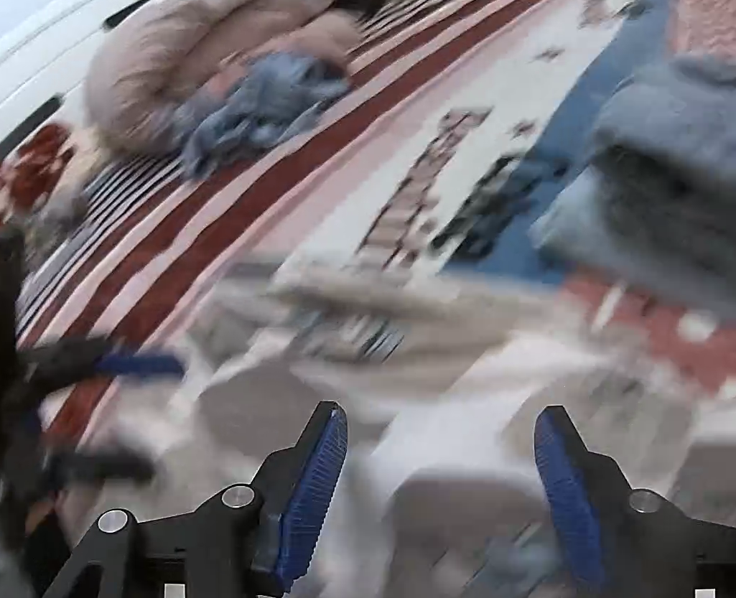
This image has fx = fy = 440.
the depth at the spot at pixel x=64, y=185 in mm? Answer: ~907 millimeters
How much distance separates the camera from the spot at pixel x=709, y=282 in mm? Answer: ~174 millimeters
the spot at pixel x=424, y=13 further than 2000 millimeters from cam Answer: nope
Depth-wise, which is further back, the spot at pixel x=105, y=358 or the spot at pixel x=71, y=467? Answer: the spot at pixel x=105, y=358
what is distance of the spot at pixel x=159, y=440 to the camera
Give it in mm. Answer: ~262 millimeters
